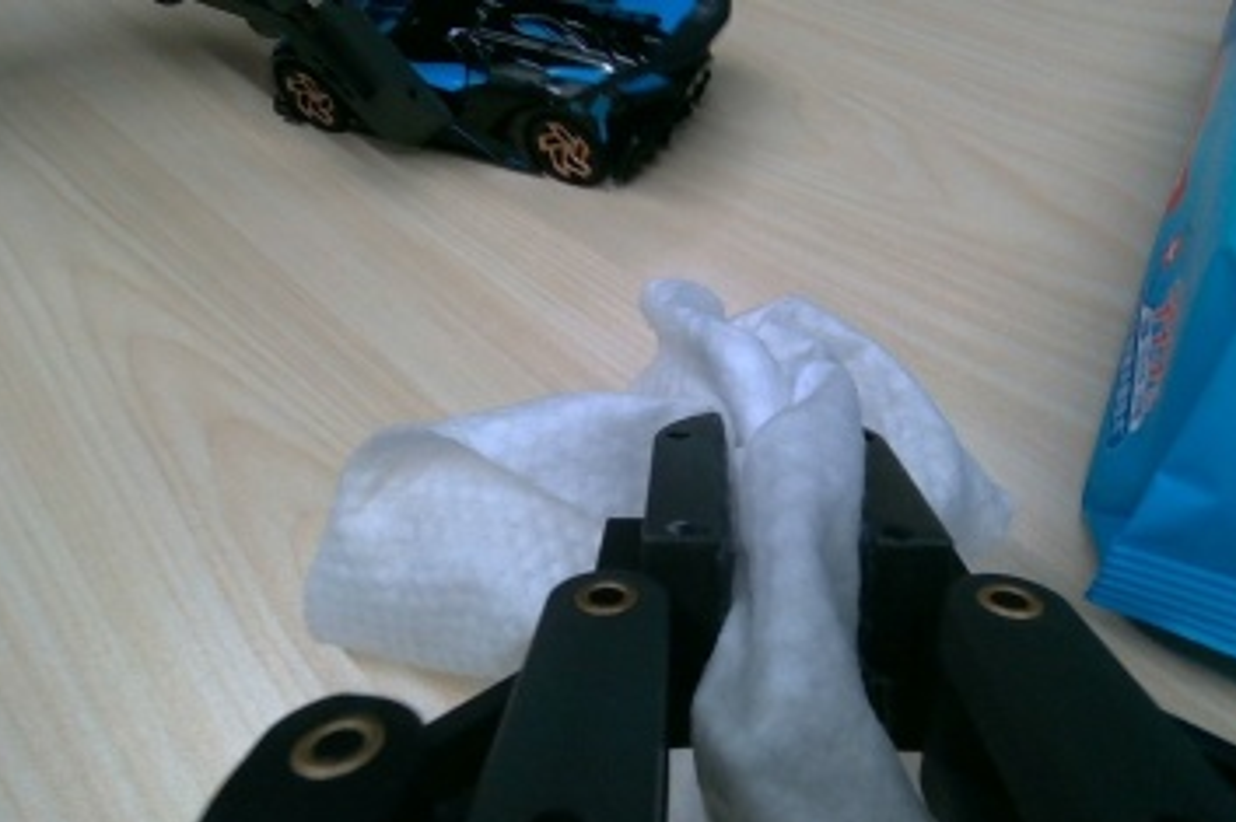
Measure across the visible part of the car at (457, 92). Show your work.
Physical size ≈ 13.1 cm
Edges: (278, 92), (702, 92)
Apparent size = 702 - 278 = 424 px
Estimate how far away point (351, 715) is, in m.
0.06
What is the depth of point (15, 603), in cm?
14.7
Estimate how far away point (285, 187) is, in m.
0.22
